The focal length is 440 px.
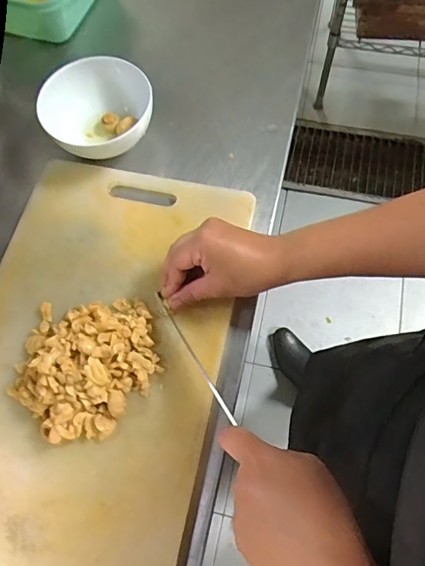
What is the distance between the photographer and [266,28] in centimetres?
66.0

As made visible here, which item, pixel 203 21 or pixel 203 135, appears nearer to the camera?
pixel 203 135

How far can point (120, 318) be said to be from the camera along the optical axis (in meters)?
0.427

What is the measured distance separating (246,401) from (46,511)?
89.8 centimetres

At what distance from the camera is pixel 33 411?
1.302ft

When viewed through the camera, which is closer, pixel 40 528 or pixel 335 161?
pixel 40 528

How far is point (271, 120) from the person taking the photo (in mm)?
549

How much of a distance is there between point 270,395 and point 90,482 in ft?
3.052

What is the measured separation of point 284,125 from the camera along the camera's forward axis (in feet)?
1.766

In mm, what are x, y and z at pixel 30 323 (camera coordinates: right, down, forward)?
(-184, 41, 440)

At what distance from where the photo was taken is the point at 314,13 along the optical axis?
66.4 cm

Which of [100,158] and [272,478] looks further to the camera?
[100,158]

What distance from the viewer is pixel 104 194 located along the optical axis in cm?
50.3

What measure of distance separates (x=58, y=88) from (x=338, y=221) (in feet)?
1.210

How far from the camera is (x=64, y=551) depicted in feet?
1.198

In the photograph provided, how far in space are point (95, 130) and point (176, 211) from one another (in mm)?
160

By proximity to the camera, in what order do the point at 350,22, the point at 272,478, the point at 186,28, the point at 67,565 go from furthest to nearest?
1. the point at 350,22
2. the point at 186,28
3. the point at 67,565
4. the point at 272,478

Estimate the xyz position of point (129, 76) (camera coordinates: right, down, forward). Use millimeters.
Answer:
(-97, -243, 511)

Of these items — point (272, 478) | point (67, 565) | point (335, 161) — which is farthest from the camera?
point (335, 161)

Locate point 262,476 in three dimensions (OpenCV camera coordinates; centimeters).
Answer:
(3.4, 13.2, 29.8)

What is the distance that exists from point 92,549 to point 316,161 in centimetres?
164.9

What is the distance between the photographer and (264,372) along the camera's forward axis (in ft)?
4.240

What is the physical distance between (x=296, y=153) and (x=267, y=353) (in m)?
0.861
